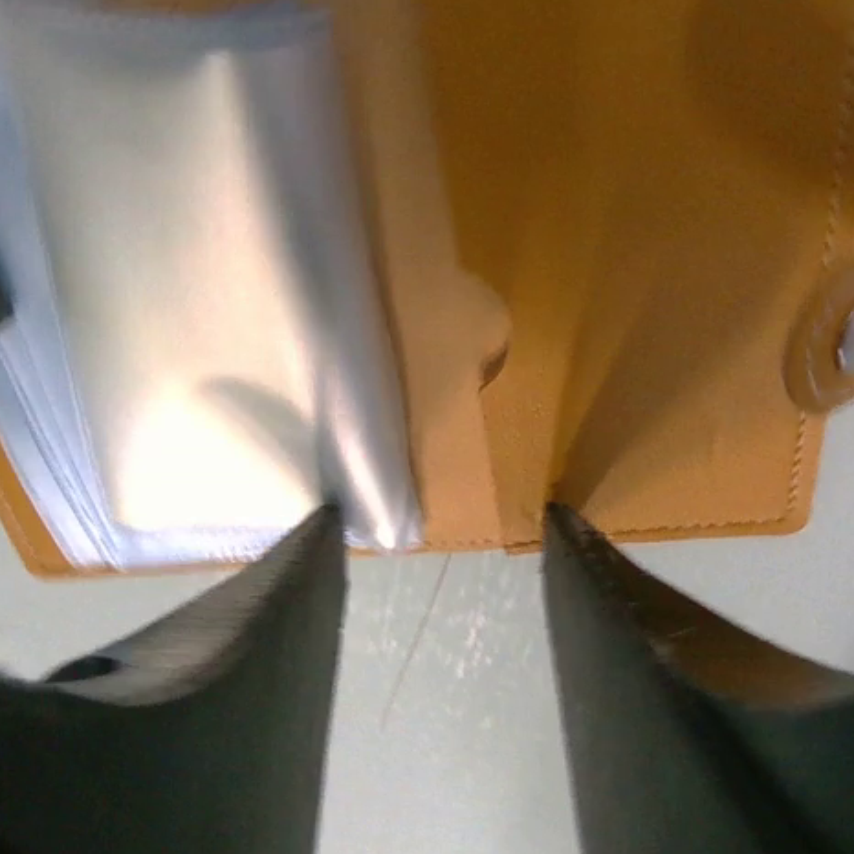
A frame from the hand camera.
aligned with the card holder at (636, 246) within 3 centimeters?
no
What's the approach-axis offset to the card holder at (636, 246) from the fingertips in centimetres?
1.8
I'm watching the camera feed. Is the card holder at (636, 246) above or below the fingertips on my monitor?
above
